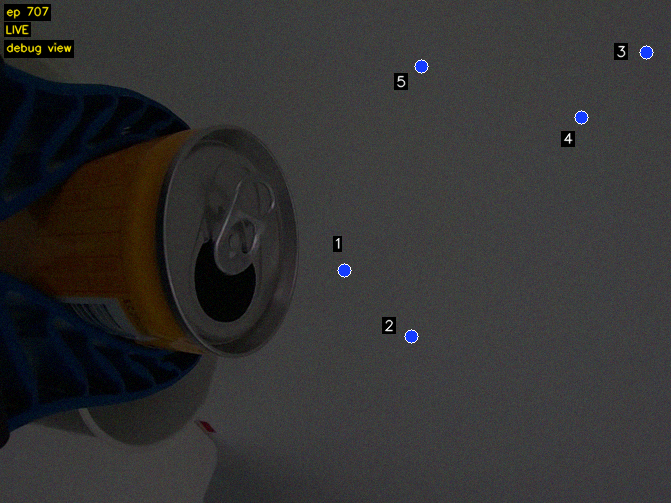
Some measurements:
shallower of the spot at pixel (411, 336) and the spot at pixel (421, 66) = spot at pixel (421, 66)
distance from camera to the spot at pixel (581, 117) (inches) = 12
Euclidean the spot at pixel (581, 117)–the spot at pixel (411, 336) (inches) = 12
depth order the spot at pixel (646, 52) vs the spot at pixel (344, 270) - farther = spot at pixel (344, 270)
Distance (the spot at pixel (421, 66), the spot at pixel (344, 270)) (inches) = 9
